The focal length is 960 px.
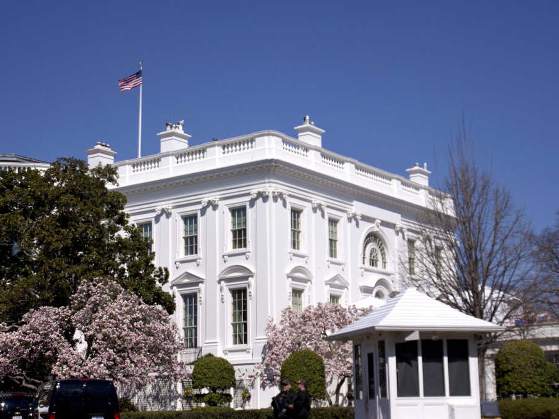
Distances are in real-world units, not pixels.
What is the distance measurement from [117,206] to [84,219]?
1.83 m

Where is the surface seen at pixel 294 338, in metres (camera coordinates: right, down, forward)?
(0.66, 5.62, 42.57)

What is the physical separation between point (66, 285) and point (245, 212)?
37.3 ft

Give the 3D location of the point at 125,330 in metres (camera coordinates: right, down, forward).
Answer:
(-5.94, 4.64, 37.11)

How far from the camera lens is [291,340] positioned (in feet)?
139

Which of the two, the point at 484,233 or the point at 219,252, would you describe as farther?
the point at 219,252

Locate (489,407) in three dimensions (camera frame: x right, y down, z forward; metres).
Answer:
(4.73, 4.45, 22.17)

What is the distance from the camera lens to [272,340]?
1687 inches

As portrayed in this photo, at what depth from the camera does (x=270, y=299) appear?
44469 mm

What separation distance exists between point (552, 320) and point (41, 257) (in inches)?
1388

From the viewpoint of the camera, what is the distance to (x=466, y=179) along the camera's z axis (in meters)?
38.6

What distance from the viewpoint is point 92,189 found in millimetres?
39608

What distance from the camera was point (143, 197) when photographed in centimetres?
5047

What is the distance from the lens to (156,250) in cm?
4946

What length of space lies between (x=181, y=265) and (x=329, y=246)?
754 cm

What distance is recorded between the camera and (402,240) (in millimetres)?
54298

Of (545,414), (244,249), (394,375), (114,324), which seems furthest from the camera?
(244,249)

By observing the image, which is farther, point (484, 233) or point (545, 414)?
point (484, 233)

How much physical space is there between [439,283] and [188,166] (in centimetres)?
1474

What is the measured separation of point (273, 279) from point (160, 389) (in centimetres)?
735

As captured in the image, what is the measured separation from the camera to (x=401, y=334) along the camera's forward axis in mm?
20688

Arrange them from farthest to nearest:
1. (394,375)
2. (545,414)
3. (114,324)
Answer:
(114,324), (545,414), (394,375)
